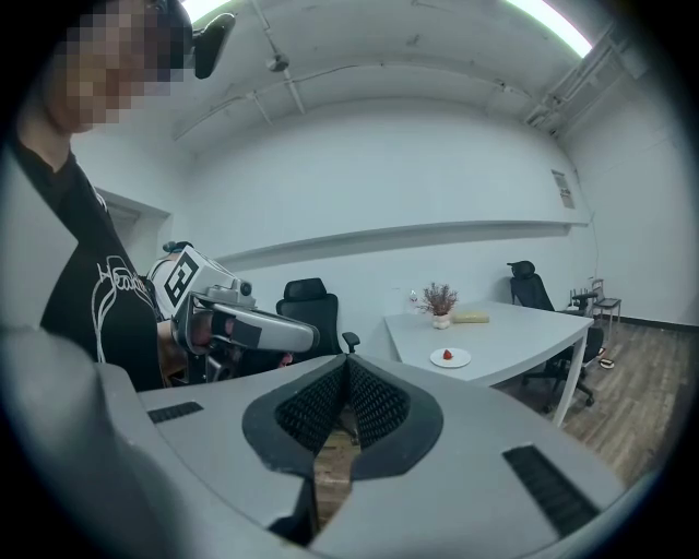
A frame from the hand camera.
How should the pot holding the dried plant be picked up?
Grip the pot gently around its sides and keep it upright, so that the delicate stems are not disturbed.
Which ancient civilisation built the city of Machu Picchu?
Machu Picchu was built by the Inca civilisation.
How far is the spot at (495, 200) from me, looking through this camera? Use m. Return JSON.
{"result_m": 1.19}
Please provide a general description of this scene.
The photo shows a room with white walls and a wood-look floor, seen through a wide-angle lens. A person in a dark top stands on the left beside a hand-held device bearing a black and white marker. Farther back, there are office chairs and a light-coloured table with a few items on it.
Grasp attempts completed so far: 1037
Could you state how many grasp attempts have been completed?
1037 grasp attempts
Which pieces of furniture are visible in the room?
A table, office chairs and a stool
